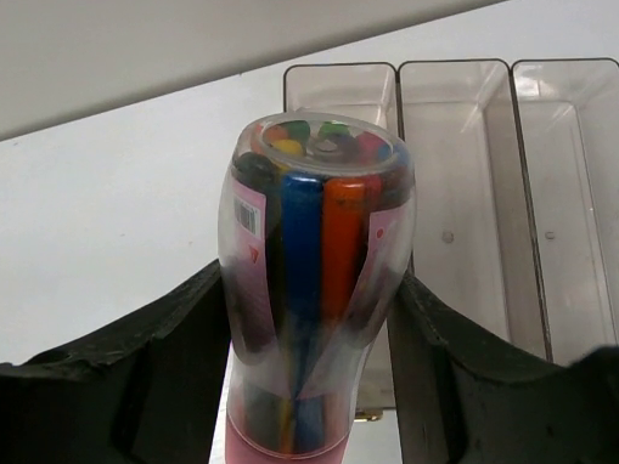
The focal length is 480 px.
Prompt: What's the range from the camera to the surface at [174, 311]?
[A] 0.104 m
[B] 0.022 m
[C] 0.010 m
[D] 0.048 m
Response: [A]

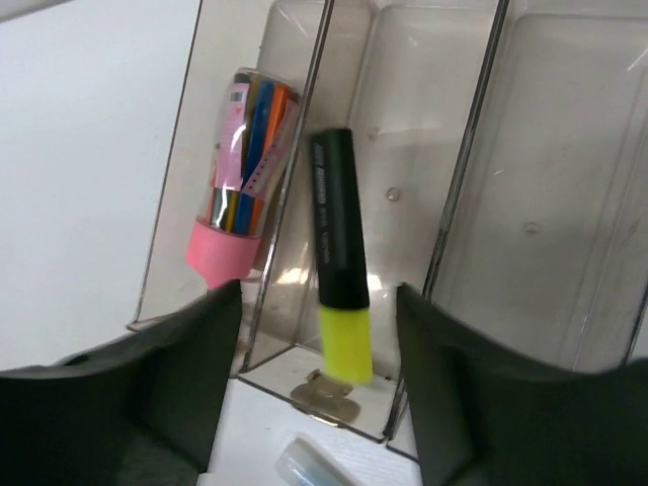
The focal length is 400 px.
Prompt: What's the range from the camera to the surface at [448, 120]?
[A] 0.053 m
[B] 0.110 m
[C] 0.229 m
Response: [C]

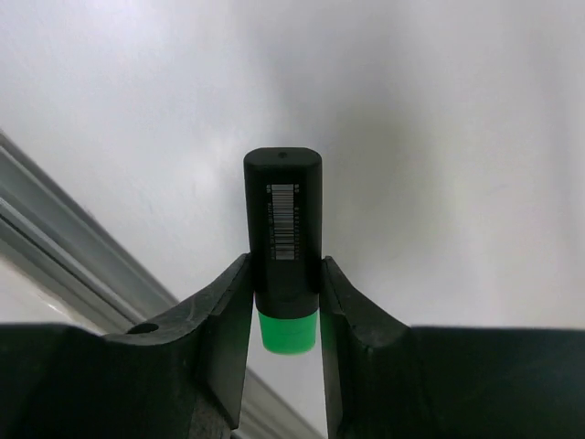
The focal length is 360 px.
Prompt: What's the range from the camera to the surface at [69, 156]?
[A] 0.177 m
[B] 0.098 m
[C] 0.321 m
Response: [A]

